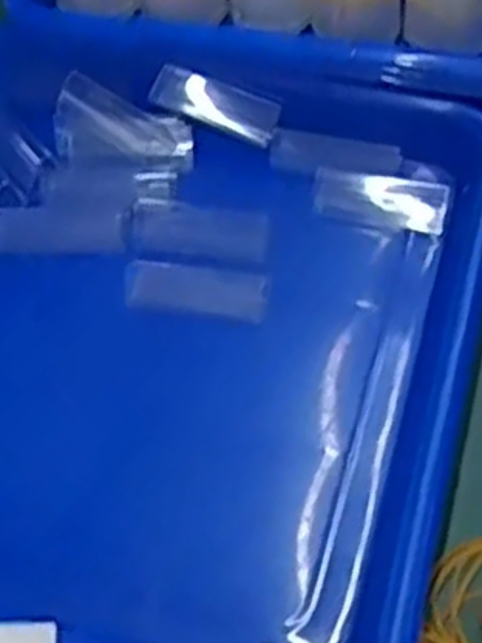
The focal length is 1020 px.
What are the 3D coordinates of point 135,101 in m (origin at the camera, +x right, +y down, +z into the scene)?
(-0.046, -0.095, 0.438)

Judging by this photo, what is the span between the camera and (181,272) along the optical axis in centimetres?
40.3

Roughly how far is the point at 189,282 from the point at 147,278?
0.02 meters

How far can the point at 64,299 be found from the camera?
406 millimetres

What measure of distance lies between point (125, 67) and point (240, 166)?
68mm

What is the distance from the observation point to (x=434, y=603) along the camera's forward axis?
13.38 inches

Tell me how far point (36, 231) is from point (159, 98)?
7.8 cm

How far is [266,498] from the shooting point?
0.36m

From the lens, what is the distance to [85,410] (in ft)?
1.26

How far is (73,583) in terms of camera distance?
0.35 m

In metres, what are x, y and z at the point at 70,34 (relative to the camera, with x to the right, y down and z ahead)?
(-0.076, -0.127, 0.451)

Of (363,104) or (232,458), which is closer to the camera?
(232,458)

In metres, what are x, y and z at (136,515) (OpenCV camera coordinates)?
(-0.035, 0.066, 0.363)

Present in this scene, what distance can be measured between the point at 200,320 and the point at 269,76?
0.11m

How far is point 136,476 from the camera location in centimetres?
37.1

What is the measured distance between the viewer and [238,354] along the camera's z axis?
388 mm

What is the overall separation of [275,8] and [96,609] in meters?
0.26

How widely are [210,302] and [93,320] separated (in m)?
0.05

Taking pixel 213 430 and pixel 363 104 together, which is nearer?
pixel 213 430

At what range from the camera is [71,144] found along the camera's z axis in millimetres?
437

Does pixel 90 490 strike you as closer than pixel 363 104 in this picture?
Yes
